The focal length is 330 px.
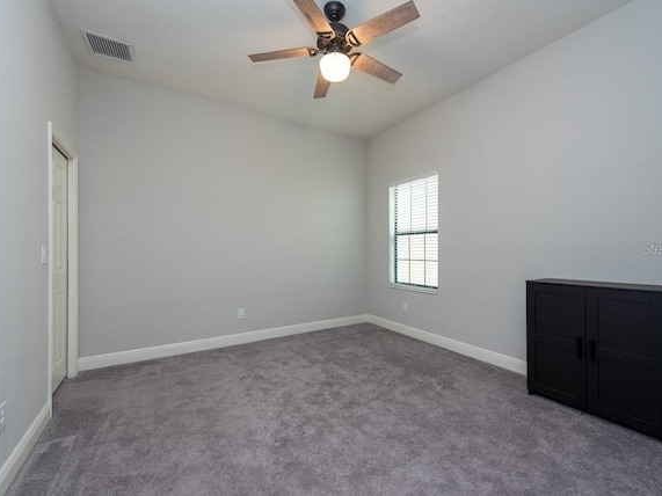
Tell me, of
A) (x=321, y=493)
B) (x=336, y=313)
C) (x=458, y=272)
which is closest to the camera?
(x=321, y=493)

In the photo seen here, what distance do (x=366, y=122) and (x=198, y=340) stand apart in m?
3.52

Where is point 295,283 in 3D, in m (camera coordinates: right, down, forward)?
(-0.49, 0.49, 4.53)

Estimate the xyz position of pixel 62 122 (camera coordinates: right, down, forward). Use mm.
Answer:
(-2207, -1034, 2755)

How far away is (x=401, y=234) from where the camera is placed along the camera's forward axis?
4603 millimetres

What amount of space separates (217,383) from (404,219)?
3047 mm

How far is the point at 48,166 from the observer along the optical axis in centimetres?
235

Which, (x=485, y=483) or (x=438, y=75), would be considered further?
(x=438, y=75)

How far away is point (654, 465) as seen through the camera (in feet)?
5.71

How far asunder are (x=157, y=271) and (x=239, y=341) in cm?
126

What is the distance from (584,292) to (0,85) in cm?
371

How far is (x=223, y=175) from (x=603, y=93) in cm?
375

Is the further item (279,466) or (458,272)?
(458,272)

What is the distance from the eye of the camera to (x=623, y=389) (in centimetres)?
208

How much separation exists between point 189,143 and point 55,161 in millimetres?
1303

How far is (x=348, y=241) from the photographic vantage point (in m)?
5.02

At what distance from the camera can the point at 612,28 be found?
2386 mm

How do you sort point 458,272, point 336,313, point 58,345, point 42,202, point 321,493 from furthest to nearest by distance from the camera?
point 336,313 → point 458,272 → point 58,345 → point 42,202 → point 321,493

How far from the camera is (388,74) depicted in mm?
2601

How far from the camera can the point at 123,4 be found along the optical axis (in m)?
2.43

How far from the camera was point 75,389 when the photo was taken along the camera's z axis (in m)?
2.83

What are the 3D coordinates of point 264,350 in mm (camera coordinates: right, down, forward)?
(-764, 1192, 3831)
